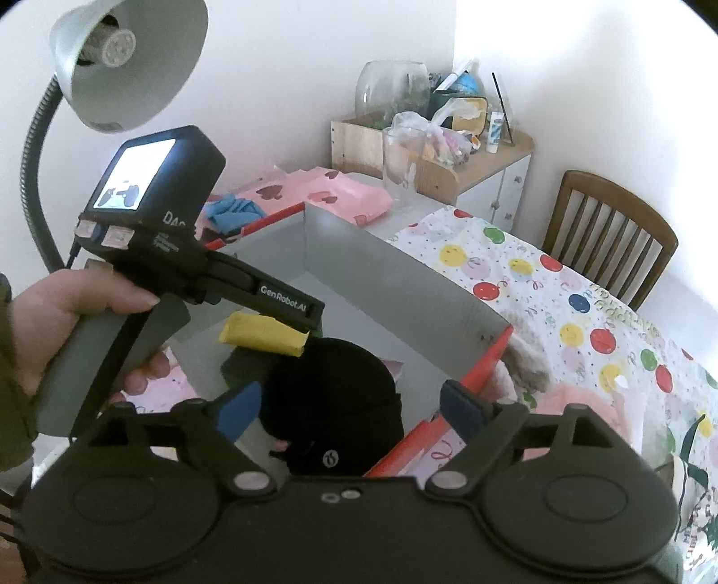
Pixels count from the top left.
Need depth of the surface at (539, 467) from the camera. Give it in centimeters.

5.9 centimeters

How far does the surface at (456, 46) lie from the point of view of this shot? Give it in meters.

0.853 meters

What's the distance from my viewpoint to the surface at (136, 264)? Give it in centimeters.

14.4 centimeters

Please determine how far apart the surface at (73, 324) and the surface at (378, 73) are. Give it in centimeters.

72.1 centimeters

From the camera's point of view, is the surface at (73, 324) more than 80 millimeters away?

yes

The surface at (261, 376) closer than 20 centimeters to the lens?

no

